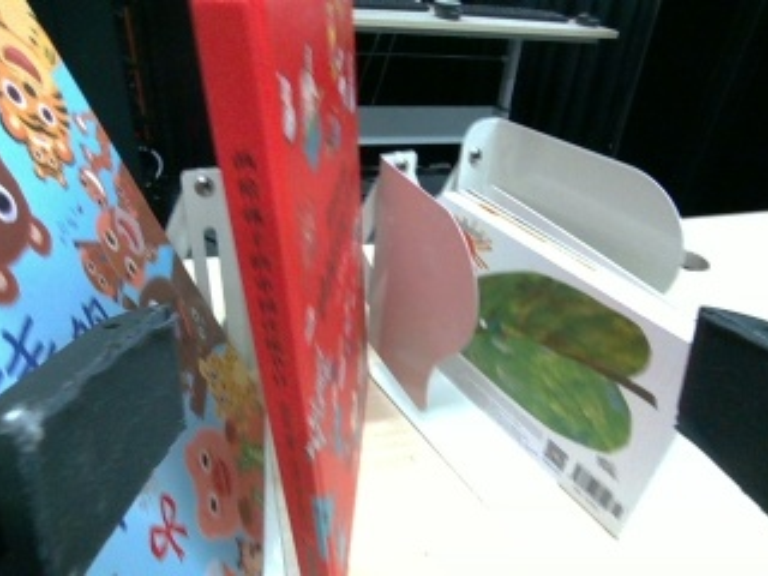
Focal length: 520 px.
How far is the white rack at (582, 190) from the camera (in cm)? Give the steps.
True size: about 4.4 cm
Edge pixels: (559, 227), (596, 154)
Size in the image = sqrt((596 - 559)^2 + (227 - 154)^2) = 82 px
Depth = focal length * true size / size in the image = 520 * 4.4 / 82 = 27.9 cm
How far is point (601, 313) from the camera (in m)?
0.25
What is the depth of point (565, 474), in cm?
30.1
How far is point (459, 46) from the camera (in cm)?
214.8
